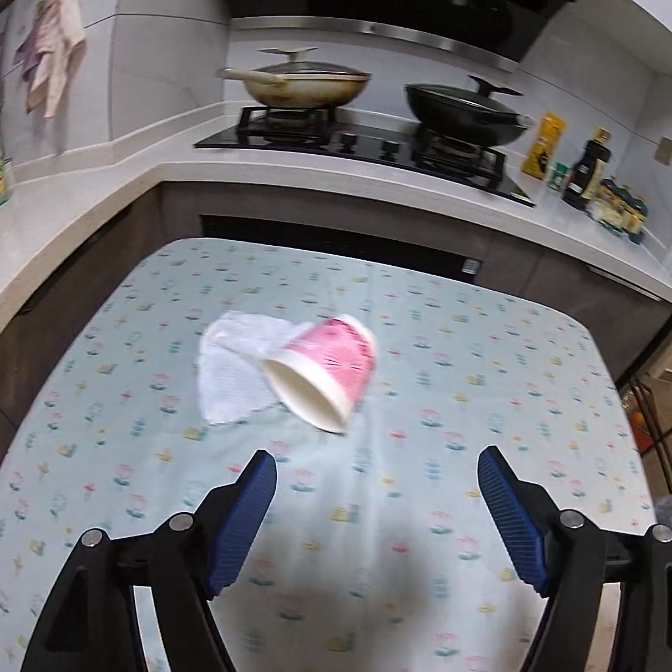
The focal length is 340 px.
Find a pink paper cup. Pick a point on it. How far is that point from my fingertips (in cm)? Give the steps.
Where the fingertips would meet: at (374, 449), depth ≈ 13.1 cm
Pink paper cup: at (319, 374), depth ≈ 25.2 cm
Forward = object depth - fingertip depth = 25.2 - 13.1 = 12.1 cm
Right of the fingertips ≈ -4.1 cm
Down from the fingertips ≈ -2.4 cm
Straight-line distance = √(forward² + right² + down²) = √(12.1² + (-4.1)² + (-2.4)²) = 13.0 cm
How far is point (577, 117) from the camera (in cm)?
79.7
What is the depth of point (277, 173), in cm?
52.6
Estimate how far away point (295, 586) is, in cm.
18.9
